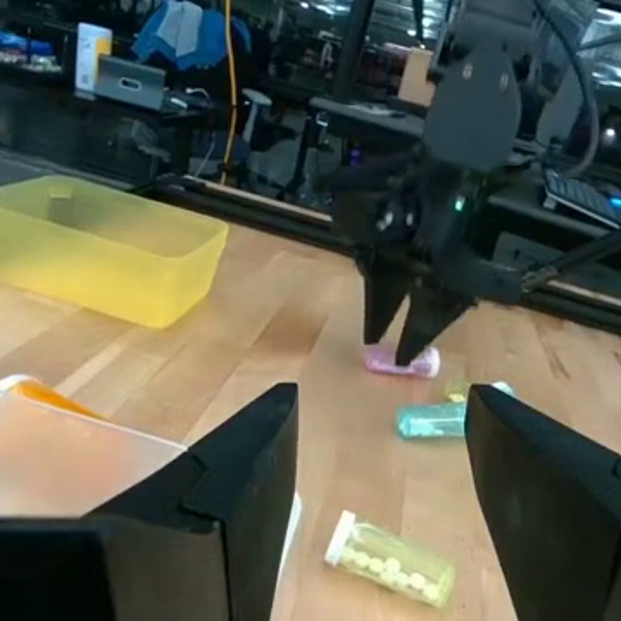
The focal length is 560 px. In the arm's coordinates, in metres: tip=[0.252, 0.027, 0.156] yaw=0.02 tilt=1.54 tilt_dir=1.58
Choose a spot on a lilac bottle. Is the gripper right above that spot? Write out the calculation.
Lilac bottle: at (413, 366)
Where the gripper would land: below the picture
Gap right in the picture ~ 0.107 m
Gap up in the picture ~ 0.361 m
Picture right, in the arm's axes = (cos(yaw), sin(yaw)) = (cos(0.02), sin(0.02)) = (1.000, 0.020)
Picture up, in the arm's axes = (-sin(yaw), cos(yaw)) = (-0.020, 1.000)
Move = gap right * picture right + gap up * picture up = 0.107 * (1.000, 0.020) + 0.361 * (-0.020, 1.000) = (0.100, 0.363) m
Goal = tip + move = (0.252, 0.027) + (0.100, 0.363) = (0.352, 0.390) m
Length of the move = sqrt(0.100**2 + 0.363**2) = 0.377 m
Lined up (within 0.02 m)? 0.377 >= 0.02, so no
